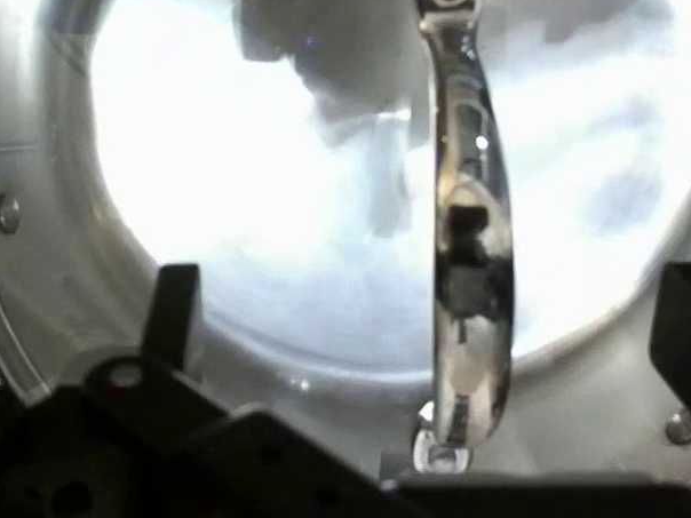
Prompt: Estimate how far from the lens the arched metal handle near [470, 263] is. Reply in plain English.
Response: The distance between the lens and the arched metal handle near [470, 263] is 148 mm.

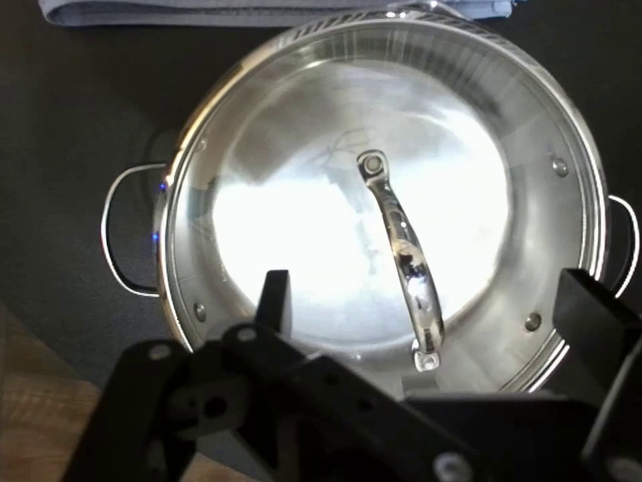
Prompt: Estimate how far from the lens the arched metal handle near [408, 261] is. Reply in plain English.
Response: The distance between the lens and the arched metal handle near [408, 261] is 205 mm.

